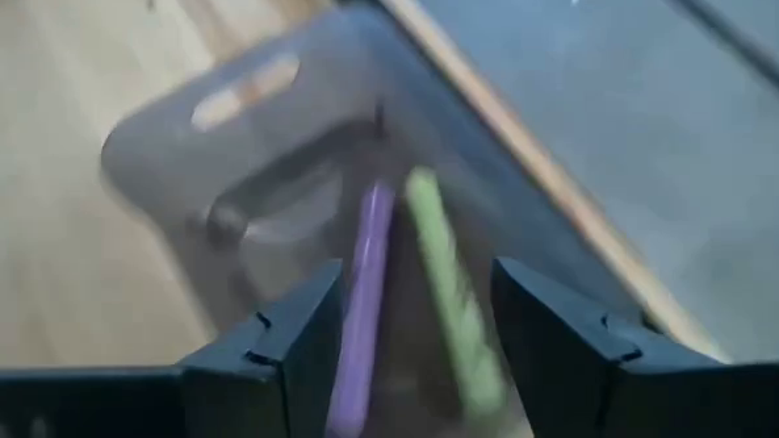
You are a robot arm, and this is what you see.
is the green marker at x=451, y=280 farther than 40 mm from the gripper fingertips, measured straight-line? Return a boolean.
True
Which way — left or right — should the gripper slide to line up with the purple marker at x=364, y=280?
Left
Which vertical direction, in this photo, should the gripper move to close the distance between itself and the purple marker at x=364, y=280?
Down
